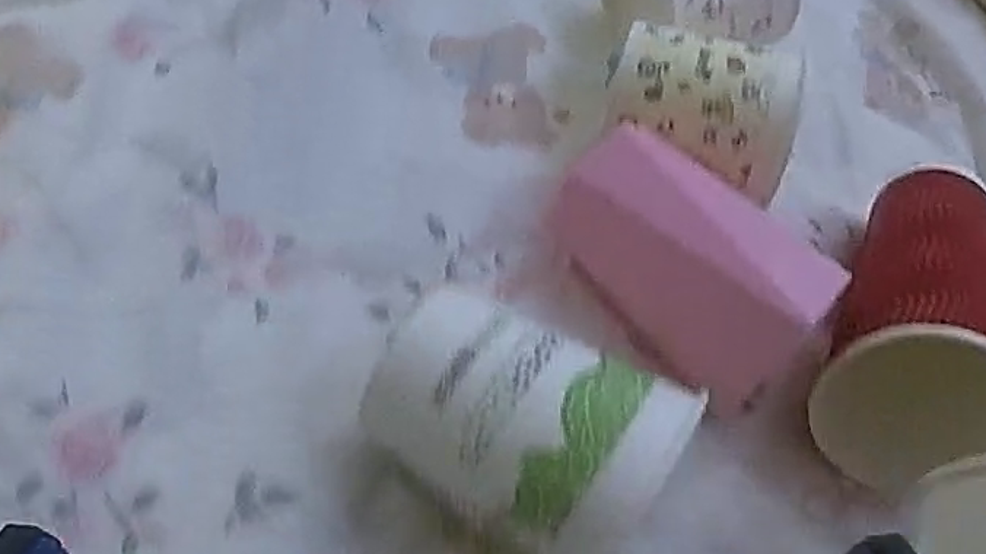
Q1. Tell me how wide the pink box is. Answer in mm. A rough figure will do. Don't use digits.
A1. Sixty-one millimetres

Q2. What's your best estimate of how long the pink box is, in mm? A rough figure will do. Don't use digits.
A2. Ninety-eight millimetres

Q3. What's the depth of the pink box in this frame, in mm? A rough figure will do. Don't use digits.
A3. Two hundred eighty-one millimetres

